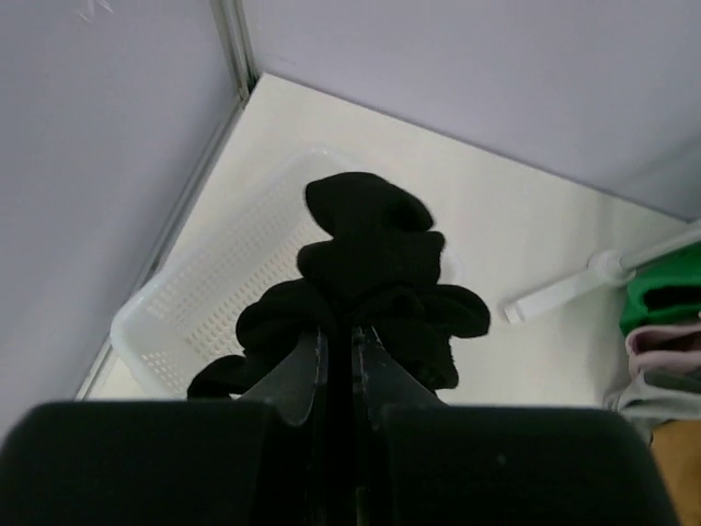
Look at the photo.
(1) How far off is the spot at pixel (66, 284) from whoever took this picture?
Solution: about 0.474 m
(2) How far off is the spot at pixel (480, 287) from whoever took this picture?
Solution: about 0.620 m
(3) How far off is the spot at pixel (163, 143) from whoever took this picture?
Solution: about 0.565 m
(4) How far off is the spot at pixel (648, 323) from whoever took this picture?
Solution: about 0.480 m
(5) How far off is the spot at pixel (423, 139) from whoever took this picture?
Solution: about 0.689 m
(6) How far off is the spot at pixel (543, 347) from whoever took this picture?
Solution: about 0.601 m
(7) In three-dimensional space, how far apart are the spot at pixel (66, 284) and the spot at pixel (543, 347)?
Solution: about 0.613 m
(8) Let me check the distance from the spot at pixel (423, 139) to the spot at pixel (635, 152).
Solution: about 0.300 m
